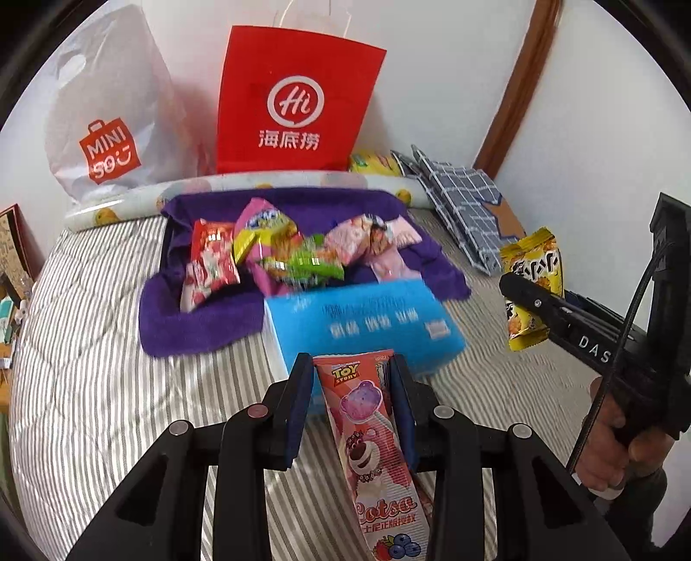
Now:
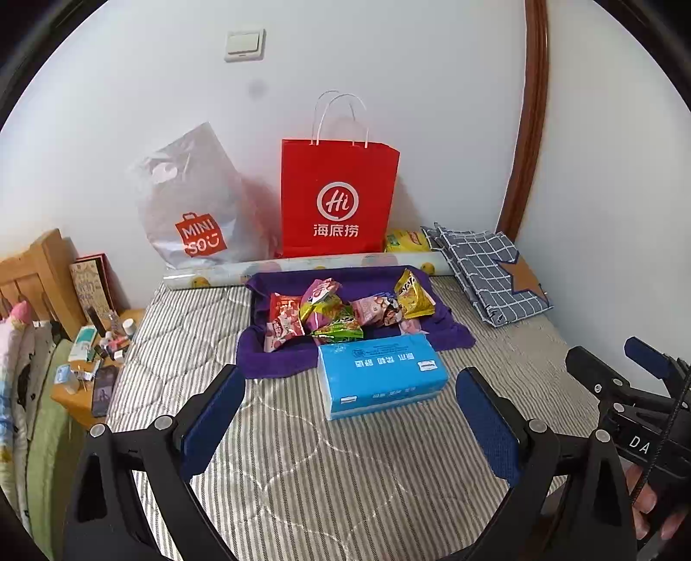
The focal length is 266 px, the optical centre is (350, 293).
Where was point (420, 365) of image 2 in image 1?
[428, 329]
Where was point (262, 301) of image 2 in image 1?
[181, 233]
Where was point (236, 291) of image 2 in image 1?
[151, 223]
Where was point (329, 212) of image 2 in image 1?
[283, 114]
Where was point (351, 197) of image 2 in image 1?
[314, 97]
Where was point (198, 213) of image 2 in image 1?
[107, 120]
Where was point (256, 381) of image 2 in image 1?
[171, 360]
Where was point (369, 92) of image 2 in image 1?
out of view
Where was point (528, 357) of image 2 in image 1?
hidden
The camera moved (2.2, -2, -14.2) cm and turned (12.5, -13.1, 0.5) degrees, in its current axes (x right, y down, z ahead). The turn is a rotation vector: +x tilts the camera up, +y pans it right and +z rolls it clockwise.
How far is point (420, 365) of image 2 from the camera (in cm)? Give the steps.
In image 1: (428, 329)
Lens distortion: small
With the camera's turn undone = (428, 329) rotated by (-12.5, 13.1, -0.5) degrees = (508, 397)
Disparity in x = 508 - 420 = 88 px
Pixels from centre = 508 - 350 = 158 px
Depth = (focal length * move right - pixels from centre * move ahead) / disparity = (266 * 2.2 - 158 * (-14.2)) / 88 = (585.2 - (-2243.6)) / 88 = 2828.8 / 88 = 32.1 cm
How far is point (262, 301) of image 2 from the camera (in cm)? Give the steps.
In image 1: (181, 233)
Lens distortion: too large to triangulate
Estimated depth ~ 44.9 cm
